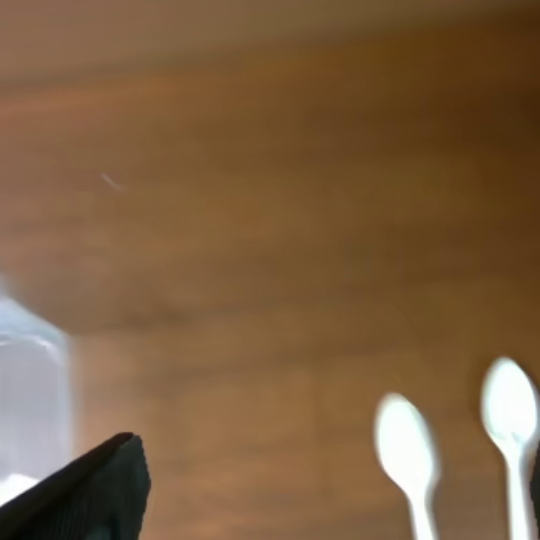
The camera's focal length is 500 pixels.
1. From the fingertips, how far forward (along the gripper axis) is the pale spoon at (401, 438)? Tell me briefly.
Close to 19.7 cm.
2. Left/right offset of the pale spoon at (401, 438) with respect to the end effector? Tell me briefly.
Something like 4.3 cm right.
